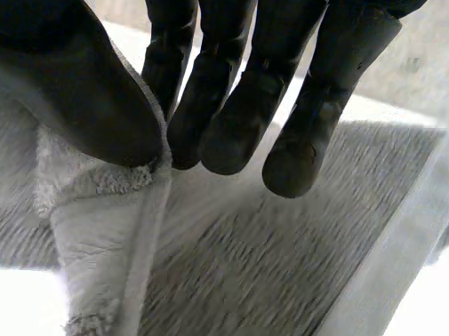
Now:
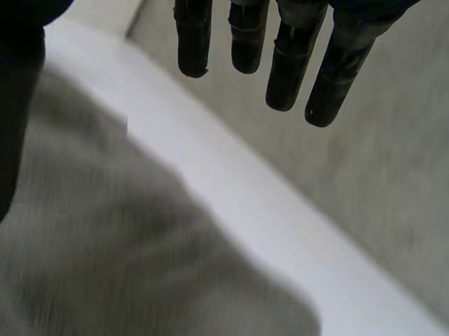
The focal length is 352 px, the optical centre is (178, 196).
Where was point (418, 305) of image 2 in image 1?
[445, 123]
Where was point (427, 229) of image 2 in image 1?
[426, 48]
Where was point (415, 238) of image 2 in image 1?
[419, 62]
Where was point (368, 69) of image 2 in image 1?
out of view
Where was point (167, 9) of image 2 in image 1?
out of view
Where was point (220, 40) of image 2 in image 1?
out of view
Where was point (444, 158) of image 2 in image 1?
out of view
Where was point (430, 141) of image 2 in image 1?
out of view
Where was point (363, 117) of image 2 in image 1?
out of view
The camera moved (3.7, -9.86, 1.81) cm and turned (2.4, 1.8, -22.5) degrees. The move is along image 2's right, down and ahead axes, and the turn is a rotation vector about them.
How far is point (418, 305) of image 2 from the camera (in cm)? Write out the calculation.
Match in image 1: (445, 123)
Lens distortion: small
With the camera's turn undone = (445, 123) rotated by (-2.4, -1.8, 22.5) degrees = (432, 242)
Shift in y = 242 - 305 = -63 px
Pixels from centre = 242 - 196 = 46 px
Depth = (focal length · move down - pixels from centre · move ahead) / shift = (352 · (-9.86) - 46 · 1.81) / (-63) = (-3470.72 - 83.26) / (-63) = -3553.98 / (-63) = 56.4 cm
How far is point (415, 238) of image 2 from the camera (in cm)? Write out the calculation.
Match in image 1: (419, 62)
Lens distortion: small
With the camera's turn undone = (419, 62) rotated by (-2.4, -1.8, 22.5) degrees = (430, 177)
Shift in y = 177 - 238 = -61 px
Pixels from centre = 177 - 196 = -19 px
Depth = (focal length · move down - pixels from centre · move ahead) / shift = (352 · (-9.86) - (-19) · 1.81) / (-61) = (-3470.72 - (-34.39)) / (-61) = -3436.33 / (-61) = 56.3 cm
